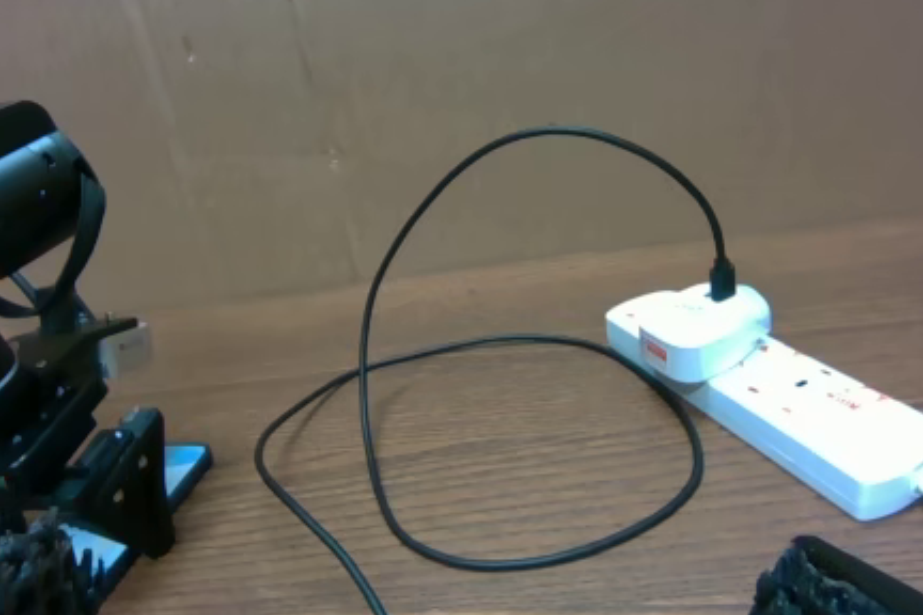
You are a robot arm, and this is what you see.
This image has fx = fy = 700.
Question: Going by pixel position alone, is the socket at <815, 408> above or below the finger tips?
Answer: above

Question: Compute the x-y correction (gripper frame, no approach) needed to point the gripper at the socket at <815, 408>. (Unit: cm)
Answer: right 18.2 centimeters; down 11.2 centimeters

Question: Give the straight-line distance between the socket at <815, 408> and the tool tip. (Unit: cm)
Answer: roughly 30.6 centimeters

